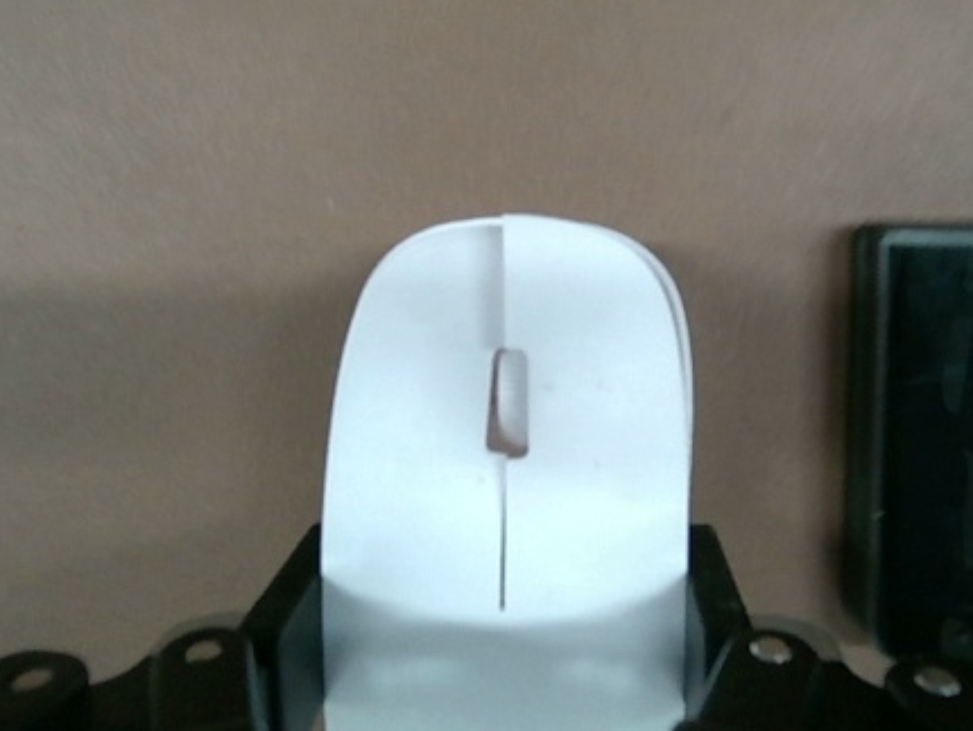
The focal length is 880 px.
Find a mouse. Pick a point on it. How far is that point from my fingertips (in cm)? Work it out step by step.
Where the fingertips would meet: pixel (511, 601), depth ~ 16.4 cm
Mouse: pixel (505, 485), depth ~ 12.8 cm
Forward = object depth - fingertip depth = 12.8 - 16.4 = -3.6 cm
Right of the fingertips ~ 0.2 cm
Down from the fingertips ~ -3.1 cm
Distance = sqrt(forward**2 + right**2 + down**2) = sqrt((-3.6)**2 + 0.2**2 + (-3.1)**2) = 4.8 cm
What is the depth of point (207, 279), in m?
0.168
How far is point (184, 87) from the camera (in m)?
0.166
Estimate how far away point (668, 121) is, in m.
0.168
